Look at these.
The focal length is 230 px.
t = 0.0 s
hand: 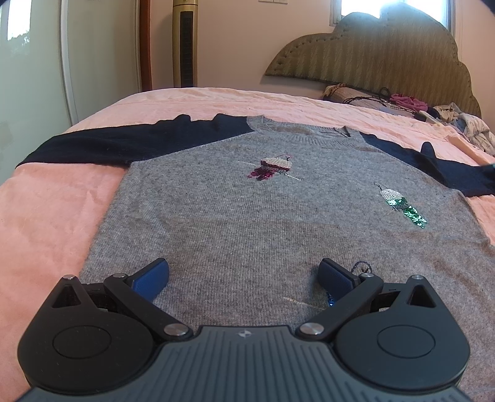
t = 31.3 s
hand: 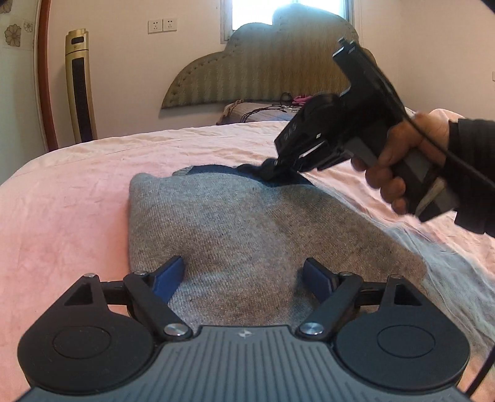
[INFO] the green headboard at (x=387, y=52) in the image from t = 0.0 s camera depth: 100.7 cm.
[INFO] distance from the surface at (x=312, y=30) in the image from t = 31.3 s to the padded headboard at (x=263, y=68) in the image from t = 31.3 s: 49.1 cm.
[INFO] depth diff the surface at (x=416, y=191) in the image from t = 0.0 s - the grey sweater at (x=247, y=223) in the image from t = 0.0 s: 5.2 cm.
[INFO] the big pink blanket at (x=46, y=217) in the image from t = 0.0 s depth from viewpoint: 16.6 cm.
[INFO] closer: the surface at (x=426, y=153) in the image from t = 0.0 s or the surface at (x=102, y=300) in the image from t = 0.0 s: The surface at (x=102, y=300) in the image from t = 0.0 s.
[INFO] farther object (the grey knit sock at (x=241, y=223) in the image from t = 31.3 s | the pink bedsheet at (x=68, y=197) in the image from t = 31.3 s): The pink bedsheet.
